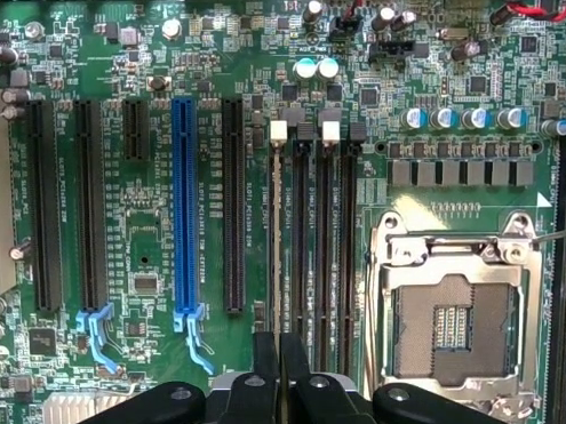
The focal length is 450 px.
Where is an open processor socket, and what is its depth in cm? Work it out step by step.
Location: (449, 325)
Opposite edges: (368, 312), (538, 318)
Size in the image = √((538 - 368)² + (318 - 312)²) = 170 px
Real size ≈ 7.6 cm
Distance = focal length · real size / size in the image = 450 · 7.6 / 170 = 20.1 cm
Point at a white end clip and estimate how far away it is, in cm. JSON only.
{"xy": [277, 132], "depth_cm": 17.5}
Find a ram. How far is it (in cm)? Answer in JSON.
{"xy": [274, 241], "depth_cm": 19.6}
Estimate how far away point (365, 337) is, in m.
0.199
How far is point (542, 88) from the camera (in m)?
0.191
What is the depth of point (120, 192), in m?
0.197
